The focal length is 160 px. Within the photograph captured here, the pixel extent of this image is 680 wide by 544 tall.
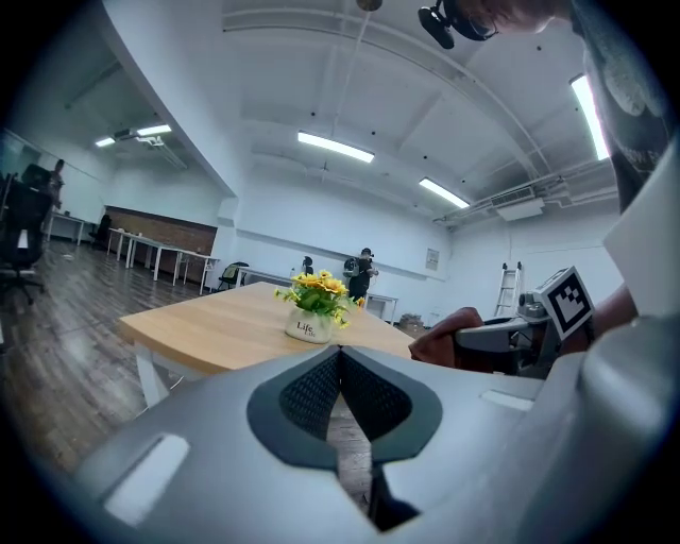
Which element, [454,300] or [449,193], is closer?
[449,193]

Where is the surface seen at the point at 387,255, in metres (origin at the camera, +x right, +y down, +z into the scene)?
(1.184, -0.301, 3.887)

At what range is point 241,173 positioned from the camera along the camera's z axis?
2764 mm

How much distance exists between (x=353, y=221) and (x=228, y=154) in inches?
113.55

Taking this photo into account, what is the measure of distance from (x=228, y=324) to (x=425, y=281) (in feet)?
15.432

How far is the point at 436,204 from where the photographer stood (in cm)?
373.6

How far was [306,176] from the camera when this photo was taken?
343.0cm

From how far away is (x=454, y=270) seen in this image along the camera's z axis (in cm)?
410.5

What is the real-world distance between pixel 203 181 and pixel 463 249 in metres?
7.118

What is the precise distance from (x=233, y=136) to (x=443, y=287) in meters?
6.213

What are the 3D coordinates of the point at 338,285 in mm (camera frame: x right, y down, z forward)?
(-4, 47, 422)

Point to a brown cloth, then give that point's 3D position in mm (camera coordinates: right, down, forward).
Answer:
(445, 337), at (149, 99, 191)

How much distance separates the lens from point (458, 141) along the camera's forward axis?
1.964m

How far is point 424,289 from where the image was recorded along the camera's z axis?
13.720ft

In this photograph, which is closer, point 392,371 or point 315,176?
point 392,371

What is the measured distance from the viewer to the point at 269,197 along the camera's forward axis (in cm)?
326.2

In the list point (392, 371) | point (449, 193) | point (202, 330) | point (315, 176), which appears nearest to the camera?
point (392, 371)

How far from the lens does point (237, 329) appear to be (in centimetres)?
33.6
